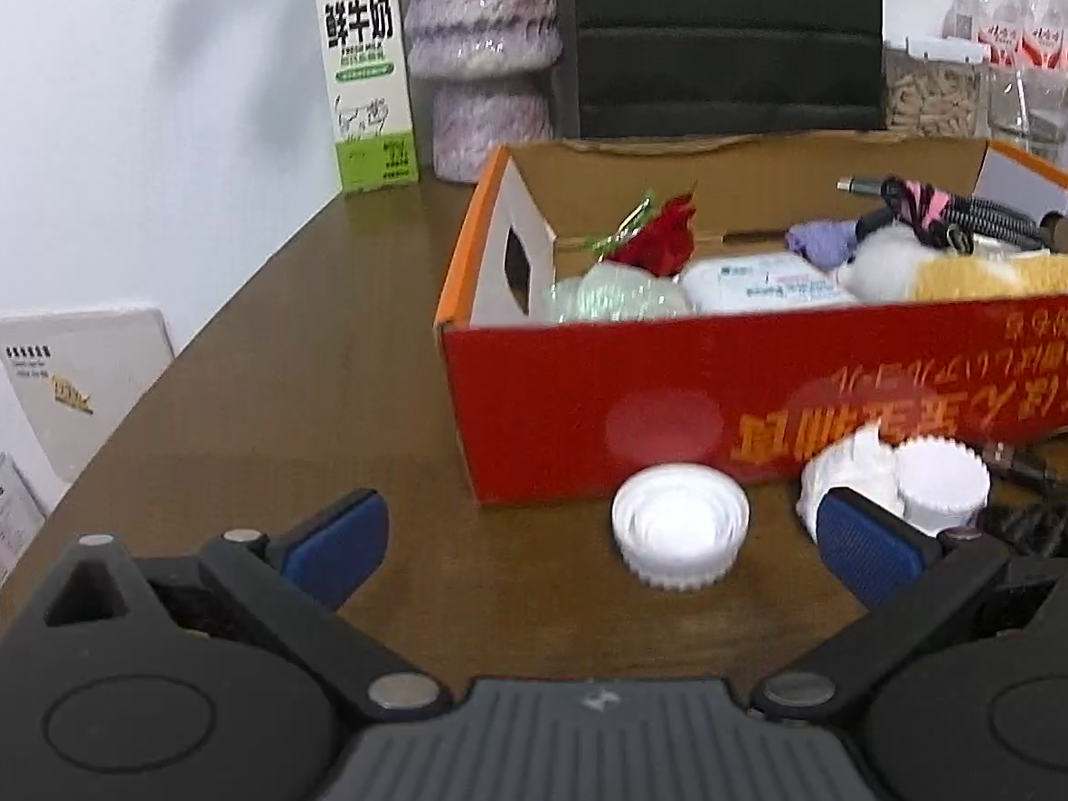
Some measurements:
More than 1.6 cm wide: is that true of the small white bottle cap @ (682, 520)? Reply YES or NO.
YES
